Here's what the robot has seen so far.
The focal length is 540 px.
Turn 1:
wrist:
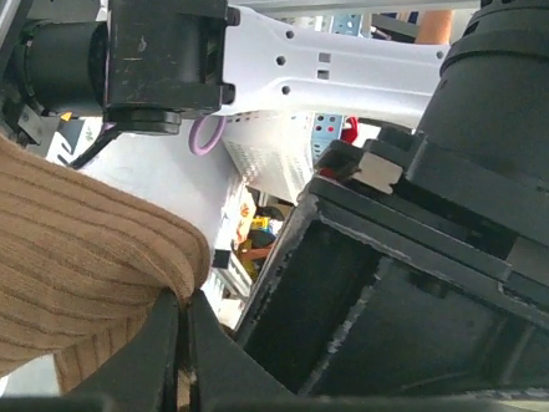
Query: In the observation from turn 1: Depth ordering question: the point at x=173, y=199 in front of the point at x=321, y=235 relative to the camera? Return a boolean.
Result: False
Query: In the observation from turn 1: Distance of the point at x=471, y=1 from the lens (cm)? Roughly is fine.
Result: Close to 66 cm.
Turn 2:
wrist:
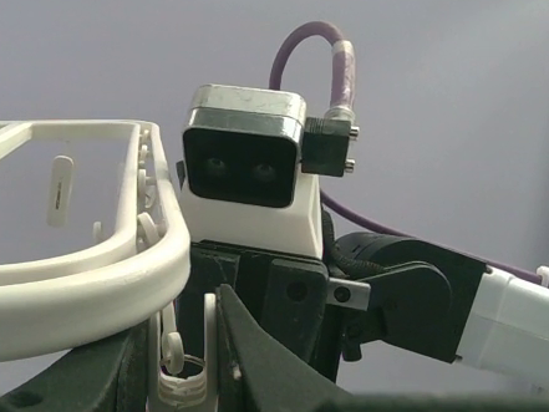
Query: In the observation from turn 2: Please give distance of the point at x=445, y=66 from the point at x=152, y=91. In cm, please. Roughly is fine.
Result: Around 37 cm.
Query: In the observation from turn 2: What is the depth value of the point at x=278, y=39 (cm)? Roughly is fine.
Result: 66 cm from the camera.
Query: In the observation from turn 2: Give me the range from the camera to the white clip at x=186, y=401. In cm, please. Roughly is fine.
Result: 12 cm or so.
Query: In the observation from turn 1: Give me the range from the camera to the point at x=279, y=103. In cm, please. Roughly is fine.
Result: Estimated at 35 cm.
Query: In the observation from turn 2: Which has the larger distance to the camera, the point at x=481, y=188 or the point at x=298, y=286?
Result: The point at x=481, y=188 is the more distant one.
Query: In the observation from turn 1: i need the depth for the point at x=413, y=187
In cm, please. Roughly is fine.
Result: Depth: 13 cm.
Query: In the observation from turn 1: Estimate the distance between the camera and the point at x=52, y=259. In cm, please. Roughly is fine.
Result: Estimated at 14 cm.
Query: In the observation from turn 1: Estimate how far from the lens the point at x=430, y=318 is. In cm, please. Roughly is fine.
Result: Roughly 14 cm from the viewpoint.
